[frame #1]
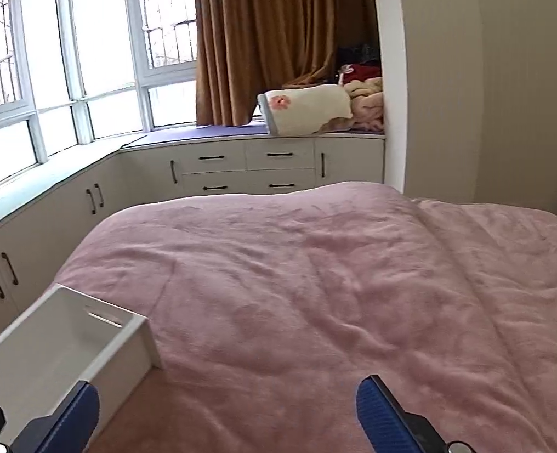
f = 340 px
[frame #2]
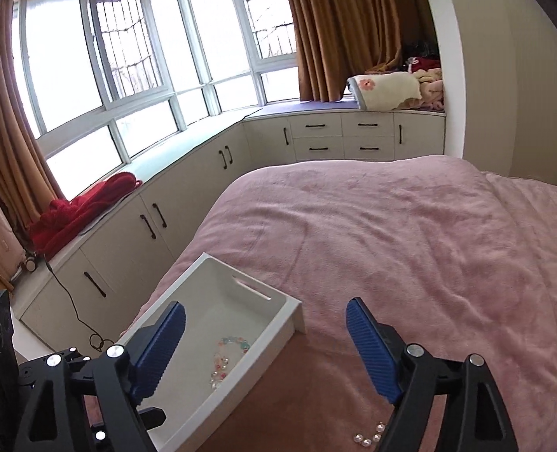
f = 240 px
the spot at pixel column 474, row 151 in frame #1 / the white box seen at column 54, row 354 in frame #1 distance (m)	1.64
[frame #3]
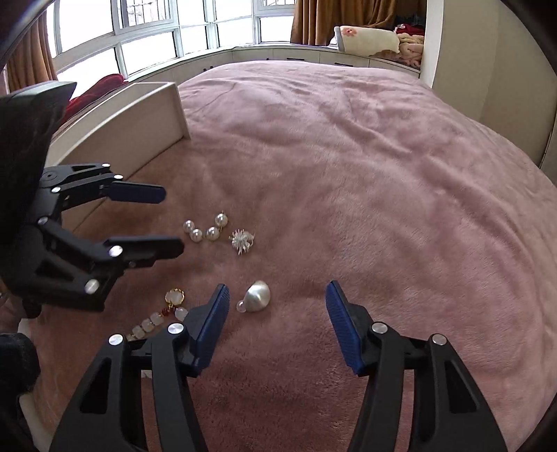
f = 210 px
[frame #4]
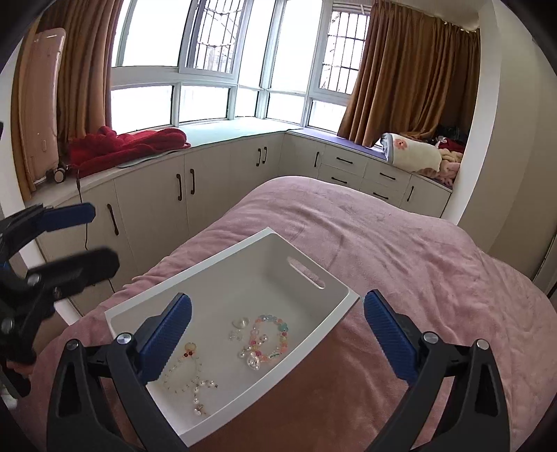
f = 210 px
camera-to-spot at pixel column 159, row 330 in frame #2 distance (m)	0.09
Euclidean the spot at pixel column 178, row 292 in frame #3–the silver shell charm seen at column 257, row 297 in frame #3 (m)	0.07
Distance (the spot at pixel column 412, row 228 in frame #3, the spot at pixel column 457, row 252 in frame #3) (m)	0.05
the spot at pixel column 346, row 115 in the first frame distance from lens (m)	1.61
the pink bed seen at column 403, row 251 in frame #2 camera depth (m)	0.42
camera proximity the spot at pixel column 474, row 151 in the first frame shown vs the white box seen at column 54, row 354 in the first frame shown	white box seen at column 54, row 354 in the first frame shown
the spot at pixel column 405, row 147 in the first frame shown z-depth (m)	1.37
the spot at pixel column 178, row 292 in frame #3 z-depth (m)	0.15
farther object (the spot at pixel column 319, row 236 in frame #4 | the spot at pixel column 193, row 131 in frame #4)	spot at pixel column 193, row 131 in frame #4
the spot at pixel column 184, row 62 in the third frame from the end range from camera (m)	1.80
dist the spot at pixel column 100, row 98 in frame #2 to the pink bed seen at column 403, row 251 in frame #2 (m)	1.81
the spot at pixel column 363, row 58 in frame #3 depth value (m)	1.02
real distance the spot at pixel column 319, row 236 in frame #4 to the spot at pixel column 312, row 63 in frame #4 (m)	2.15
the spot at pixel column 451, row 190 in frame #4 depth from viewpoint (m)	1.22
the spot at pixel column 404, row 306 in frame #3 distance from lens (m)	0.12
